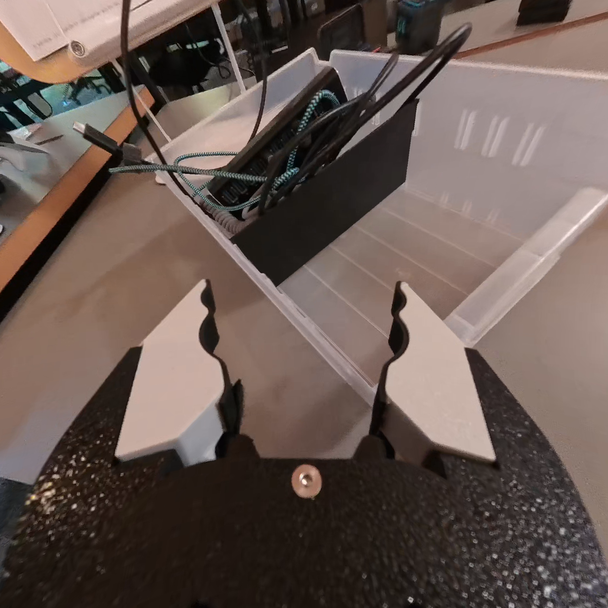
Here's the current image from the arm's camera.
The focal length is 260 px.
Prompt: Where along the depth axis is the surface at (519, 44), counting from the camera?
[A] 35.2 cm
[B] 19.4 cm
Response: A

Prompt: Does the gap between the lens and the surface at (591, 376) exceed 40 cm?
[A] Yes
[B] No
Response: B

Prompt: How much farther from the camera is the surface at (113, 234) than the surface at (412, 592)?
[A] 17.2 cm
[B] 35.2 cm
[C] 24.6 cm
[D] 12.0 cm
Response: B

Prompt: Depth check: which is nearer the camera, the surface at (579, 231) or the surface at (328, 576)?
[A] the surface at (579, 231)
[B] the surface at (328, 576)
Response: B

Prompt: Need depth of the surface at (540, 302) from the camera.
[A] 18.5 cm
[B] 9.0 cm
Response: A

